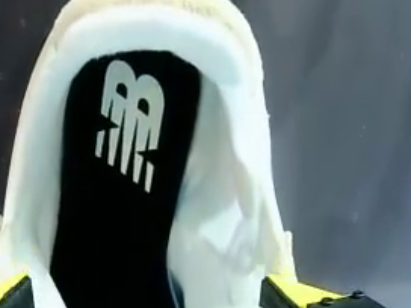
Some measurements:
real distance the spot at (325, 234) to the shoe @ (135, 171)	17.5cm
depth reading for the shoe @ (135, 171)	14.6cm
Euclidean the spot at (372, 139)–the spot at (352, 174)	3.3cm
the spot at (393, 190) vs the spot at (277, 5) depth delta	7.2cm
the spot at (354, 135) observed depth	22.6cm
